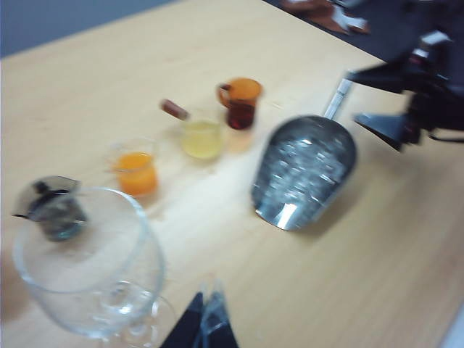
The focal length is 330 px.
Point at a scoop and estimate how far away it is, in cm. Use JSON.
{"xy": [308, 161], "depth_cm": 44.4}
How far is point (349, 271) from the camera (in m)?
0.39
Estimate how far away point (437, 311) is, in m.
0.36
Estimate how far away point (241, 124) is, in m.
0.52
